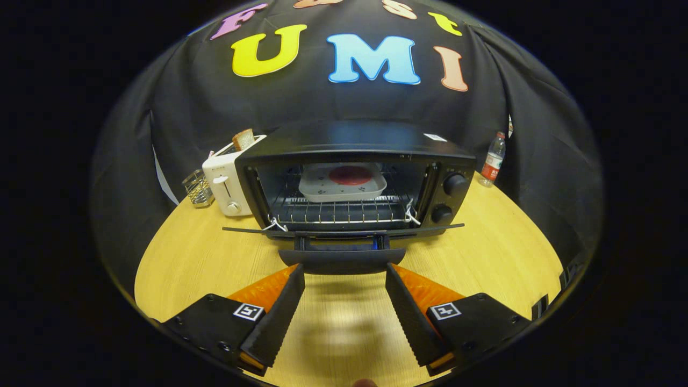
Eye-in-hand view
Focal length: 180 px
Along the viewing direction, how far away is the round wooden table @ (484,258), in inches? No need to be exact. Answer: That's 9 inches.
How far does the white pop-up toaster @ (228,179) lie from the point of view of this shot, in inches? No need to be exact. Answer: 11 inches.
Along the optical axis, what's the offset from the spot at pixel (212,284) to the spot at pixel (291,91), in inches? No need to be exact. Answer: Looks like 12 inches.
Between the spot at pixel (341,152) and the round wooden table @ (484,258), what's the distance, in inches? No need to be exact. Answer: ~12 inches
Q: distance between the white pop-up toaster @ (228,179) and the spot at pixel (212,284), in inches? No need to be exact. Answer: Roughly 9 inches in a straight line.
